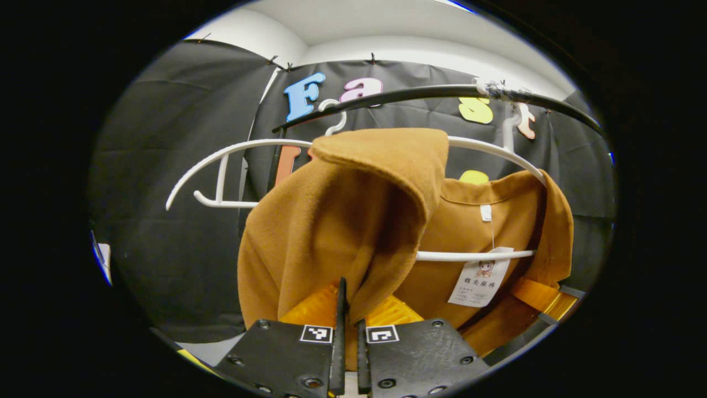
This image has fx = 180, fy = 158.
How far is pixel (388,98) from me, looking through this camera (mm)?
168 mm.
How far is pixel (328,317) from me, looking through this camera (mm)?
78 mm.
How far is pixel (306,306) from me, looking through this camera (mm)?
86 mm.
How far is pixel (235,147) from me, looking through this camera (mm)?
140 mm.
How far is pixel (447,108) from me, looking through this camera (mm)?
578 mm.
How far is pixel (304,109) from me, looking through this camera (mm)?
723 mm.
